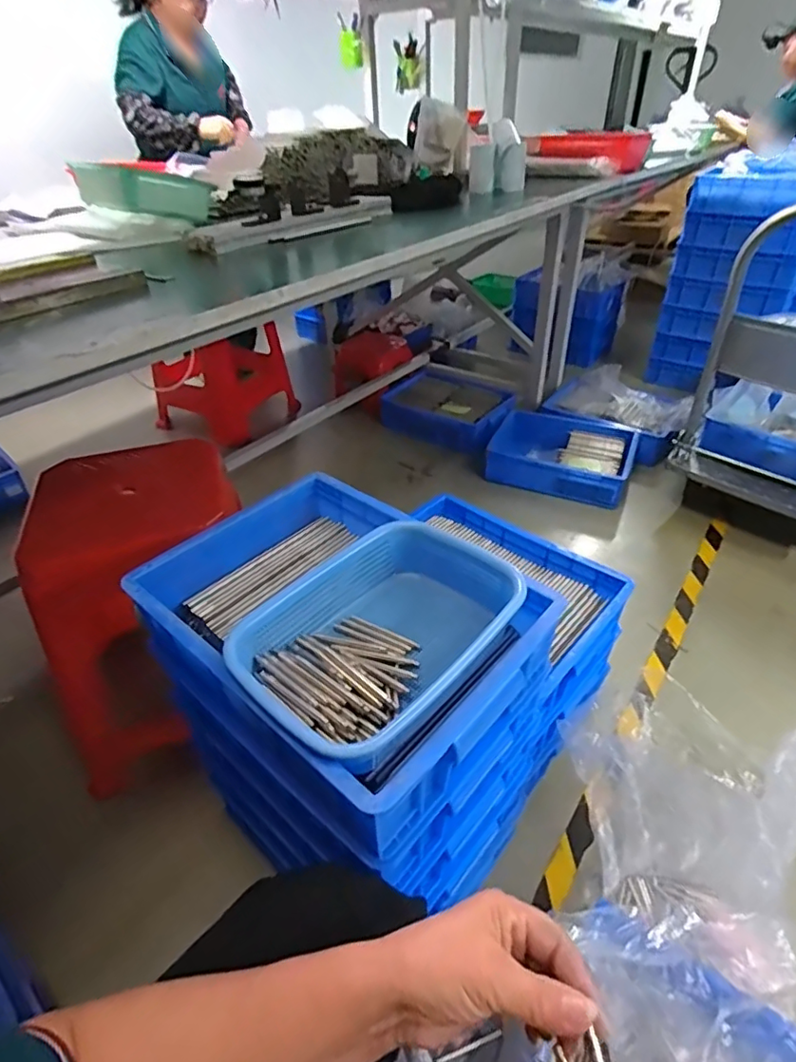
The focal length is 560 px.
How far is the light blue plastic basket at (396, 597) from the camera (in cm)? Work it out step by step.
Edges: (465, 540), (282, 728)
Real size ~ 28.0 cm
Size in pixels = sqrt((465 - 282)**2 + (728 - 540)**2) = 262 px
Distance from the camera = focal length * real size / size in pixels = 560 * 28.0 / 262 = 59.8 cm
